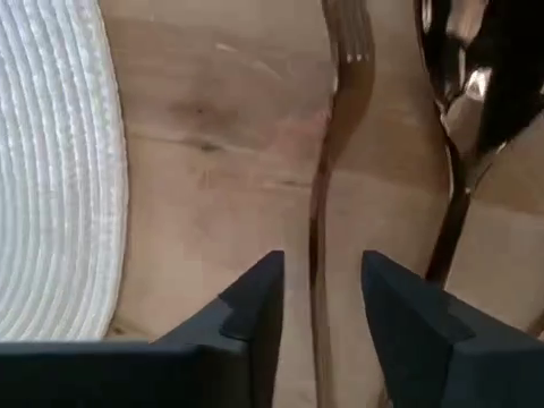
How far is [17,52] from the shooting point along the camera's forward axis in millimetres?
124

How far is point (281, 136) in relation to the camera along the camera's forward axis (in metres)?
0.104

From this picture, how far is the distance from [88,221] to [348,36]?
0.112 m

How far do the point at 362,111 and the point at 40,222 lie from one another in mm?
131

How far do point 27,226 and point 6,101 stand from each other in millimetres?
50

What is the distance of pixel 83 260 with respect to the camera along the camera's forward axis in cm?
14.9

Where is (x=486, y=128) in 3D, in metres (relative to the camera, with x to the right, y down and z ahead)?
(0.051, -0.018, 0.083)

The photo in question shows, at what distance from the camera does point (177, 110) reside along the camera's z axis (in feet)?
0.370

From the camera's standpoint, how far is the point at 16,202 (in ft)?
0.493

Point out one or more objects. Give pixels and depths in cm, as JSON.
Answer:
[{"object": "spoon", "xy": [455, 135], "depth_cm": 8.7}]

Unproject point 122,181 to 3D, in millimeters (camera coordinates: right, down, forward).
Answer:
(-50, -8, 128)

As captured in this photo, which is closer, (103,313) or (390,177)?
(390,177)

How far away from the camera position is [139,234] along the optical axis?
0.135m

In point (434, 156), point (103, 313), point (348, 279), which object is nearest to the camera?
point (434, 156)

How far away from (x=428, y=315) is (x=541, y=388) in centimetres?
2.7

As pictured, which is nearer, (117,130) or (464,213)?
(464,213)

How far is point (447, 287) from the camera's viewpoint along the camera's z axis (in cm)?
10.3

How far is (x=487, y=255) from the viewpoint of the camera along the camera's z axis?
3.78 inches
